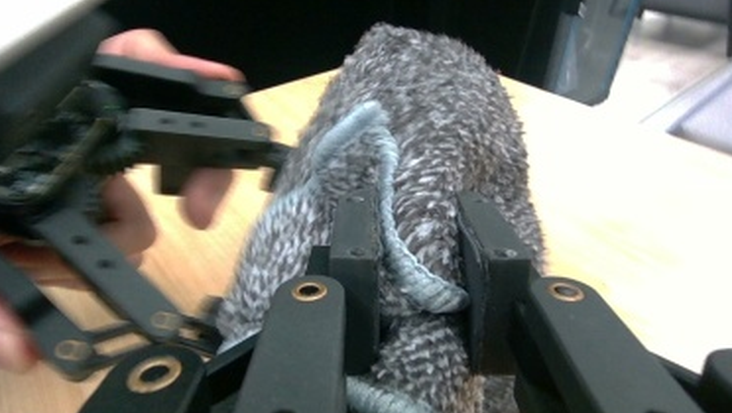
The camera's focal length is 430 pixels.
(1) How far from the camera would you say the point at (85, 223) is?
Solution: 126 millimetres
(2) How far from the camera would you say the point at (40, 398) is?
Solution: 218 millimetres
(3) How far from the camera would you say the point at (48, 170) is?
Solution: 125 millimetres
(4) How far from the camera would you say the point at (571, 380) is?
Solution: 55 millimetres
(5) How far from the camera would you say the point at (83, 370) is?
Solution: 112 millimetres
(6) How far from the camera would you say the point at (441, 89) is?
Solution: 132 millimetres
